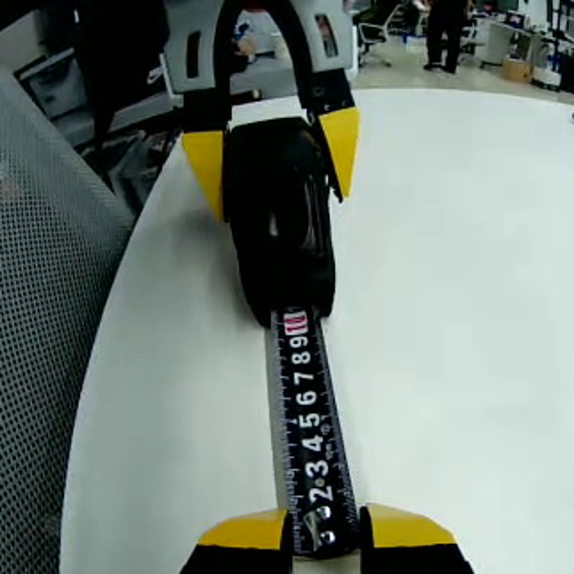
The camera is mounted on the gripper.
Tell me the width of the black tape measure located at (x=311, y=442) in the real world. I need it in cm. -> 2.4cm
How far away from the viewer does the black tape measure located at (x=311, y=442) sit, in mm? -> 137mm
